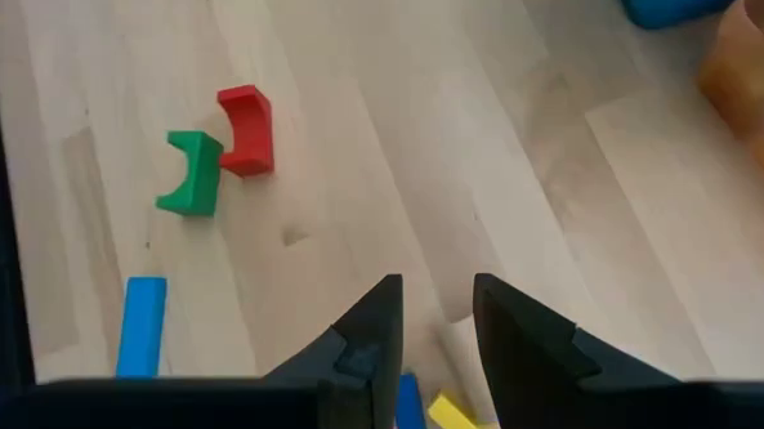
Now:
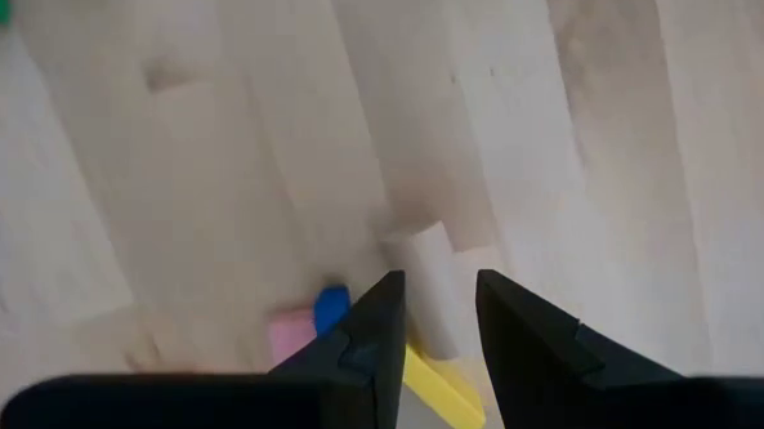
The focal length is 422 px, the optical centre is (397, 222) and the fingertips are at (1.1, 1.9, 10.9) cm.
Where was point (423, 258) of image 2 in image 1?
[466, 341]
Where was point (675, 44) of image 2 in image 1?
[629, 181]
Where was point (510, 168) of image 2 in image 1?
[525, 273]
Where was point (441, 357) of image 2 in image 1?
[486, 419]
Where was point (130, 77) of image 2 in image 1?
[275, 239]
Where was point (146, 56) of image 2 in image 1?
[285, 225]
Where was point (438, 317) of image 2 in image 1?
[480, 385]
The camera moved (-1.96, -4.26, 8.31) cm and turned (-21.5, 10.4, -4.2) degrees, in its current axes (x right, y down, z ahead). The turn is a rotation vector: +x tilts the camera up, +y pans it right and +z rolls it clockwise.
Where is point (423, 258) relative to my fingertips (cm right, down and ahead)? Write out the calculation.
Same point in image 1: (466, 341)
Lens distortion: small
Corrected for the turn = (466, 341) rotated by (21.5, -10.4, 4.2) degrees = (384, 181)
Parallax in y = 181 - 258 = -77 px
Pixels from centre = 181 - 222 = -41 px
Depth = (focal length * move down - pixels from centre * move ahead) / parallax = (422 * (-4.26) - (-41) * 8.31) / (-77) = (-1797.72 - (-340.71)) / (-77) = -1457.01 / (-77) = 18.9 cm
Right of the camera = (x - centre x) * depth / focal length = (423 - 397) * 18.9 / 422 = 1.2 cm
Down from the camera = (y - centre y) * depth / focal length = (258 - 222) * 18.9 / 422 = 1.6 cm
From the fingertips = (right, down, depth) - fingertips = (1.2, 1.6, 18.9) - (1.1, 1.9, 10.9) = (0.1, -0.3, 8.0) cm
Between the fingers? no
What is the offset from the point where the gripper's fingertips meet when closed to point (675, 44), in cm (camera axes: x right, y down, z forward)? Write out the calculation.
Same point in image 1: (629, 181)
Lens distortion: small
Corrected for the turn = (629, 181) rotated by (21.5, -10.4, 4.2) degrees = (563, 33)
Parallax in x = 563 - 675 = -112 px
Pixels from centre = 563 - 397 = 166 px
Depth = (focal length * move right - pixels from centre * move ahead) / parallax = (422 * (-1.96) - 166 * 8.31) / (-112) = (-827.12 - 1379.46) / (-112) = -2206.58 / (-112) = 19.7 cm
Right of the camera ~ 13.2 cm
Down from the camera ~ -8.5 cm
From the fingertips = (right, down, depth) - fingertips = (13.2, -8.5, 19.7) - (1.1, 1.9, 10.9) = (12.1, -10.4, 8.8) cm
Between the fingers? no
